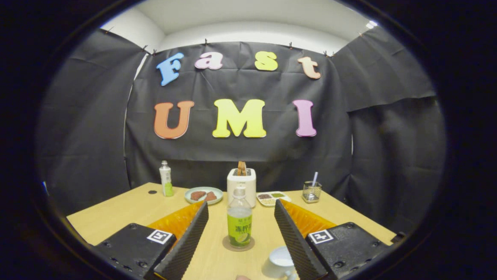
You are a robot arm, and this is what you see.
is the white toaster at x=241, y=183 further away than 300 millimetres from cam
Reply YES or NO.

YES

Which one is more in the foreground, the round brown coaster at x=249, y=245 or the point at x=268, y=62?

the round brown coaster at x=249, y=245

Estimate, in the real 3D scene, the distance from the white toaster at x=241, y=183 to the round brown coaster at x=249, y=245.

approximately 279 millimetres

distance from camera to the point at x=214, y=169?

approximately 817 millimetres

Depth reading at the point at x=235, y=93?

approximately 899 millimetres

Is the point at x=171, y=208 or the point at x=303, y=80 the nearer one?

the point at x=171, y=208

